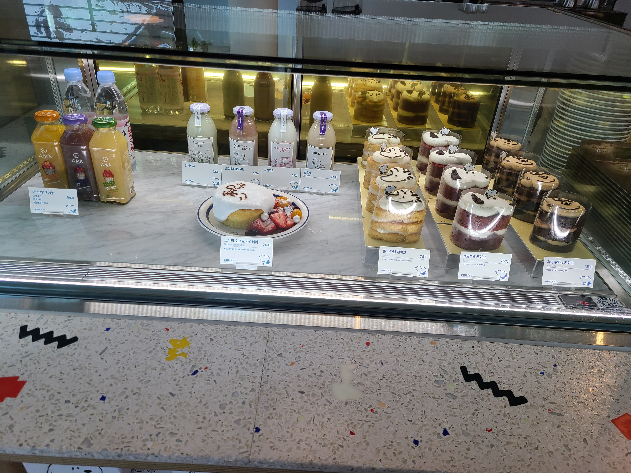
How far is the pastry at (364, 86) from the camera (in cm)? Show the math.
Endpoints: (349, 104), (382, 84)
Physical size ≈ 11.9 cm
Size in pixels = √((382 − 349)² + (104 − 84)²) = 39 px
Focal length ≈ 470 px
Distance from the camera = focal length × physical size / size in pixels = 470 × 11.9 / 39 = 143.4 cm
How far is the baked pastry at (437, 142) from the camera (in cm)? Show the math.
Endpoints: (418, 170), (459, 135)
Physical size ≈ 12.4 cm
Size in pixels = √((459 − 418)² + (170 − 135)²) = 54 px
Distance from the camera = focal length × physical size / size in pixels = 470 × 12.4 / 54 = 107.9 cm
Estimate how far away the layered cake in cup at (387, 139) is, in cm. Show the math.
Endpoints: (362, 157), (404, 134)
Physical size ≈ 11.1 cm
Size in pixels = √((404 − 362)² + (157 − 134)²) = 48 px
Distance from the camera = focal length × physical size / size in pixels = 470 × 11.1 / 48 = 108.7 cm
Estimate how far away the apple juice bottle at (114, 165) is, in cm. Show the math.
Endpoints: (102, 116), (118, 202)
Physical size ≈ 17.5 cm
Size in pixels = √((118 − 102)² + (202 − 116)²) = 87 px
Distance from the camera = focal length × physical size / size in pixels = 470 × 17.5 / 87 = 94.5 cm
